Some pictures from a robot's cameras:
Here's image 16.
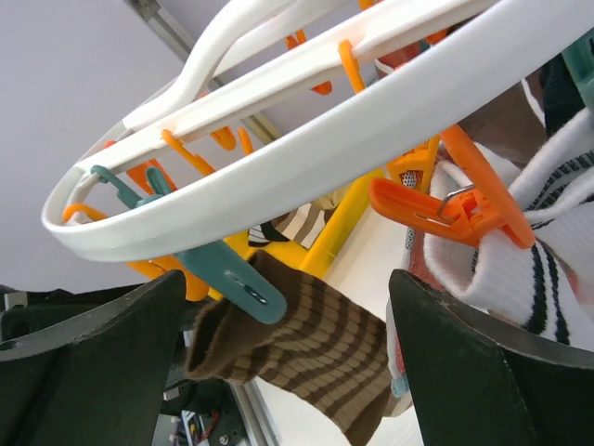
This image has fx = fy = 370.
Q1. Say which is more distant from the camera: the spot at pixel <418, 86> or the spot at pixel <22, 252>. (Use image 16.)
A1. the spot at pixel <22, 252>

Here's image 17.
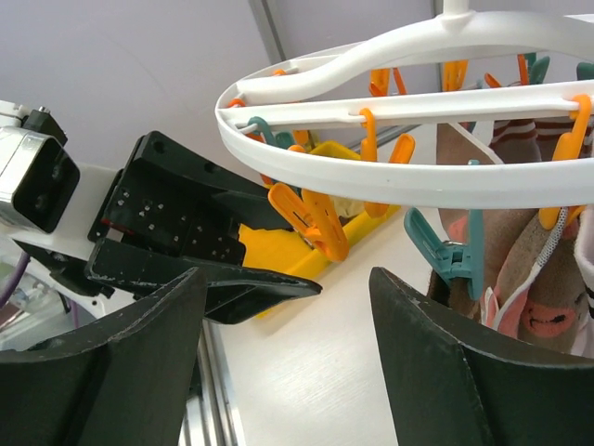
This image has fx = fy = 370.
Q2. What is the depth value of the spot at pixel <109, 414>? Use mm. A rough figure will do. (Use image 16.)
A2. approx. 87 mm

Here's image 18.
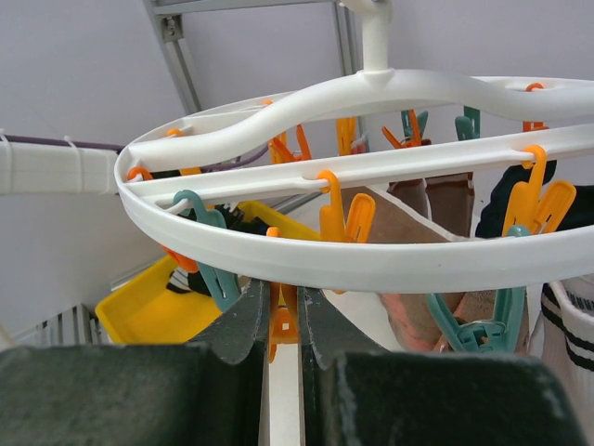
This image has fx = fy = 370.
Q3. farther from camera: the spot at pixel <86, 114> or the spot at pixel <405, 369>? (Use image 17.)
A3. the spot at pixel <86, 114>

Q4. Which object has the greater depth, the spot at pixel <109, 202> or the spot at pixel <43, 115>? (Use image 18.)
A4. the spot at pixel <109, 202>

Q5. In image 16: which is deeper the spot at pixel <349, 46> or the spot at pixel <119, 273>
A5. the spot at pixel <119, 273>

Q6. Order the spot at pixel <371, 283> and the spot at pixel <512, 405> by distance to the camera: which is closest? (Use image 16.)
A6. the spot at pixel <512, 405>

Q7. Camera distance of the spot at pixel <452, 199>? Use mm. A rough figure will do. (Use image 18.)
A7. approx. 322 mm

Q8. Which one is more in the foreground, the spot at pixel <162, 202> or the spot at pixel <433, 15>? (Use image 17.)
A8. the spot at pixel <162, 202>

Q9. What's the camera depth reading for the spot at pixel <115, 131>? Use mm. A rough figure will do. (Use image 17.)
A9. approx. 692 mm

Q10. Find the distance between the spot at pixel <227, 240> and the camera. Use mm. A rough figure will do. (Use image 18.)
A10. approx. 127 mm

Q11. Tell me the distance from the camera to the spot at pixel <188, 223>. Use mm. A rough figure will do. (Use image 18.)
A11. approx. 136 mm

